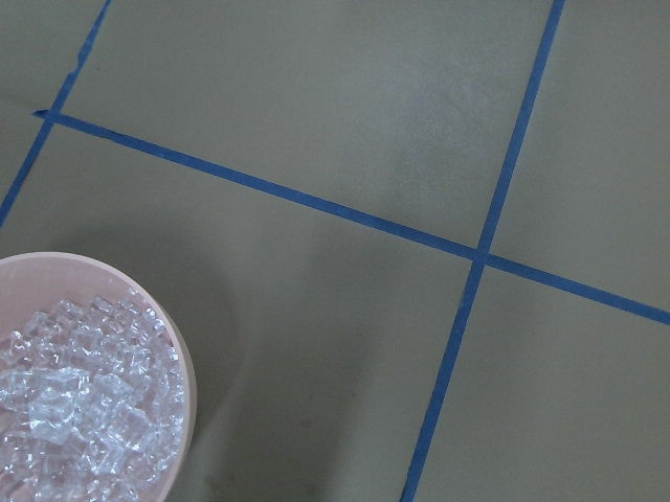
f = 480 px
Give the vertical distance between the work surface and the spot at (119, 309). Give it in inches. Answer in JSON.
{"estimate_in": 1.4}

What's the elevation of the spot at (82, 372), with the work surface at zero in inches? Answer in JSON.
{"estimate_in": 1.6}

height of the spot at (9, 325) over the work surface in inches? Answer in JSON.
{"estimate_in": 1.4}

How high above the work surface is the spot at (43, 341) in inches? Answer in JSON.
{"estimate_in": 1.3}

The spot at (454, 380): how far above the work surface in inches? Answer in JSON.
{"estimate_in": 0.0}

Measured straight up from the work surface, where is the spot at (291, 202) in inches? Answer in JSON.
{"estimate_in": 0.0}

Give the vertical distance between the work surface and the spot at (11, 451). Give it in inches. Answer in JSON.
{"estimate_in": 1.5}

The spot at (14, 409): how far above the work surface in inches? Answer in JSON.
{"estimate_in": 1.6}

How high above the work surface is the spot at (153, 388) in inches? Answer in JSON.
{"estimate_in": 1.4}

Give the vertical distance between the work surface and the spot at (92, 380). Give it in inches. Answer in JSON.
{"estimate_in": 1.6}

